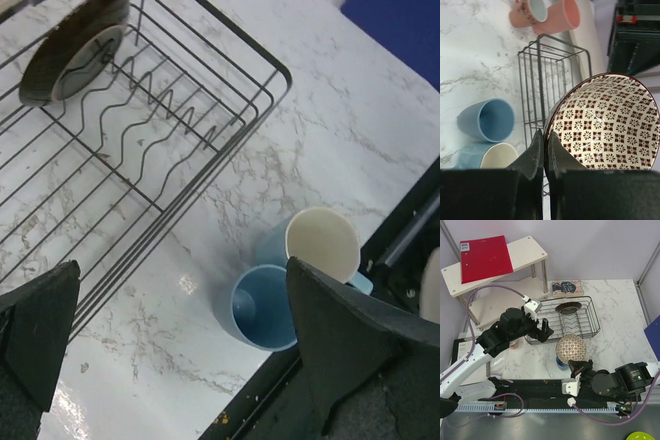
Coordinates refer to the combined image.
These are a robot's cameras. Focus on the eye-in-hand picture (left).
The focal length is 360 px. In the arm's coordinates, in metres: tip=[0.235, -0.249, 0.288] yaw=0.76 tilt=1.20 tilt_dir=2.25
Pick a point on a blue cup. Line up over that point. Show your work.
Blue cup: pixel (263, 307)
Going straight down, the gripper lands at: (140, 313)
Offset right in the picture ≈ 0.138 m
Offset up in the picture ≈ 0.004 m
Picture right, in the arm's axes = (cos(yaw), sin(yaw)) = (cos(0.76), sin(0.76)) = (0.725, 0.689)
Picture up, in the arm's axes = (-sin(yaw), cos(yaw)) = (-0.689, 0.725)
Move = offset right × picture right + offset up × picture up = 0.138 × (0.725, 0.689) + 0.004 × (-0.689, 0.725) = (0.097, 0.098) m
New position = tip + move = (0.235, -0.249) + (0.097, 0.098) = (0.332, -0.151) m
Distance to move = √(0.097² + 0.098²) = 0.138 m
Lined up before moving (within 0.02 m)? 0.138 ≥ 0.02, so no
